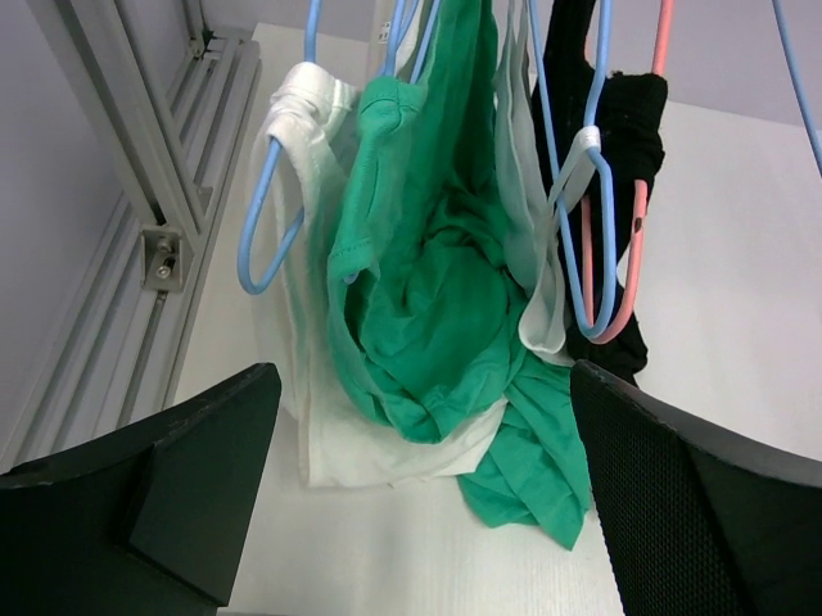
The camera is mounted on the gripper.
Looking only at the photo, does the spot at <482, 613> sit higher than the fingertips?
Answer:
no
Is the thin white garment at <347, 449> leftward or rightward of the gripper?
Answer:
left
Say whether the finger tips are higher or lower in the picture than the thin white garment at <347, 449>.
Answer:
higher
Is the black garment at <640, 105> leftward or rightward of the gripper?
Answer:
right
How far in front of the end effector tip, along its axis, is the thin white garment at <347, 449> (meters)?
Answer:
0.08
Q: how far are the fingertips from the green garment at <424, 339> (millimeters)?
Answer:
252
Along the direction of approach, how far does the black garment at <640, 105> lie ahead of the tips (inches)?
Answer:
4
